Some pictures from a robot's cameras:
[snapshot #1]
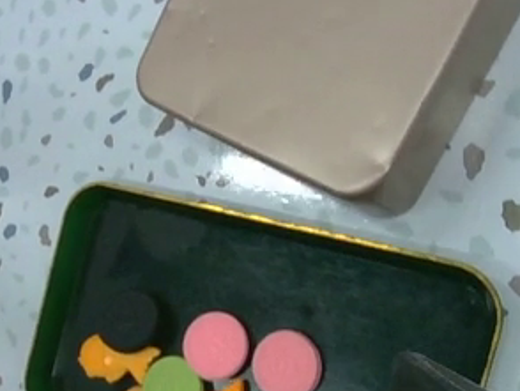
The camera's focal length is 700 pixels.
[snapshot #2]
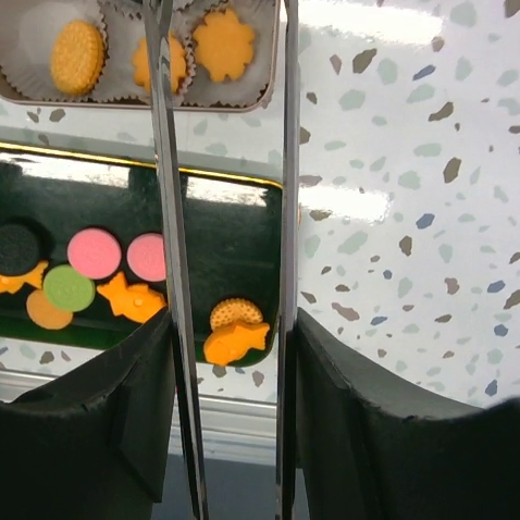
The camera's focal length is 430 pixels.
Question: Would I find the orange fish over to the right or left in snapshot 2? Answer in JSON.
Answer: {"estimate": "left"}

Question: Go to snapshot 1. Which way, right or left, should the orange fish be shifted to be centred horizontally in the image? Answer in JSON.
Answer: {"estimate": "right"}

